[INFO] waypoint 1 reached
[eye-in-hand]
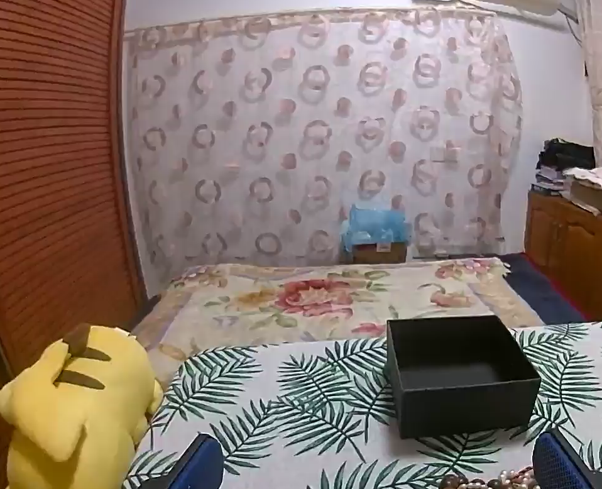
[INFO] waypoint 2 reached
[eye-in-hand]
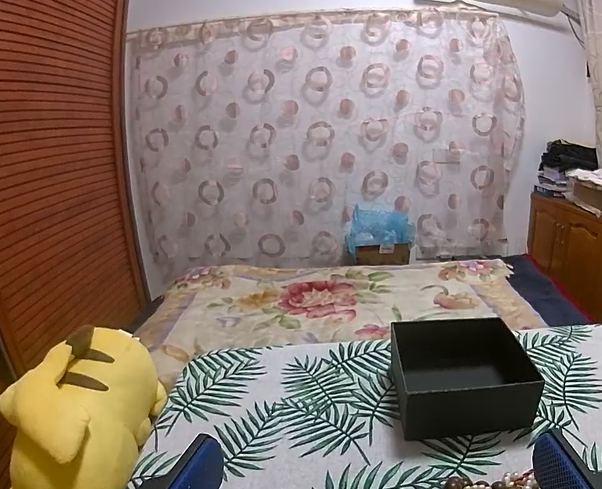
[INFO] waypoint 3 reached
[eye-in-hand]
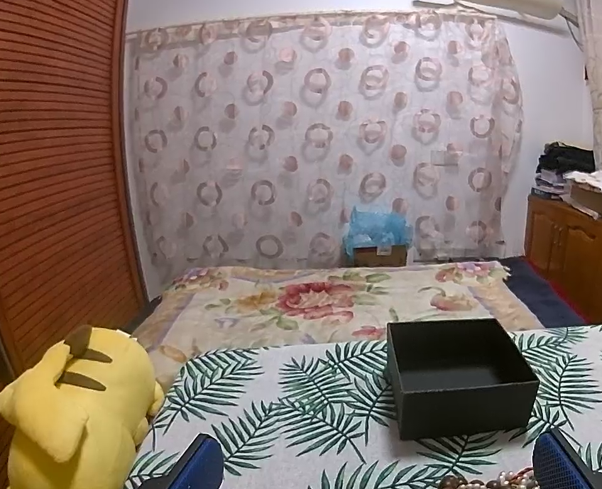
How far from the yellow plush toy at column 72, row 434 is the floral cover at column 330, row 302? The floral cover at column 330, row 302 and the yellow plush toy at column 72, row 434 are 975 millimeters apart.
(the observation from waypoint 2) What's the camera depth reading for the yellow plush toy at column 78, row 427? The yellow plush toy at column 78, row 427 appears at a camera distance of 462 millimeters.
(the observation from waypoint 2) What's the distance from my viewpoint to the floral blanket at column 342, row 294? The camera is separated from the floral blanket at column 342, row 294 by 1338 millimeters.
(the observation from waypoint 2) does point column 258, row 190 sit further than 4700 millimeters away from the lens no
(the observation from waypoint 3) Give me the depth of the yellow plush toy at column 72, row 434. The distance from the camera to the yellow plush toy at column 72, row 434 is 446 millimeters.
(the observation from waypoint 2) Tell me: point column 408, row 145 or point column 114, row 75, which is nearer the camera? Out of point column 408, row 145 and point column 114, row 75, closest to the camera is point column 114, row 75.
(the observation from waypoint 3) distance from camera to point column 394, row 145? The z-distance from the camera to point column 394, row 145 is 2152 millimeters.
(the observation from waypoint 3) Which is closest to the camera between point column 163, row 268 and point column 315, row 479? Measured from the camera, the closer of point column 163, row 268 and point column 315, row 479 is point column 315, row 479.
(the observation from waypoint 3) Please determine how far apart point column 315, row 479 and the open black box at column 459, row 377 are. The vector from point column 315, row 479 to the open black box at column 459, row 377 has a length of 205 millimeters.
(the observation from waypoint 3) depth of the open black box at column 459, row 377 From the lens, the open black box at column 459, row 377 is about 382 millimeters away.
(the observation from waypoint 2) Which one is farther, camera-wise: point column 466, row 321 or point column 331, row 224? Comparing point column 331, row 224 and point column 466, row 321, the more distant object is point column 331, row 224.
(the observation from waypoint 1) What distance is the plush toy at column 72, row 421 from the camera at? The distance between the lens and the plush toy at column 72, row 421 is 465 millimeters.
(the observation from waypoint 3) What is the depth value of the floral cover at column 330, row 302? Seen from the camera, the floral cover at column 330, row 302 lies at a depth of 1309 millimeters.
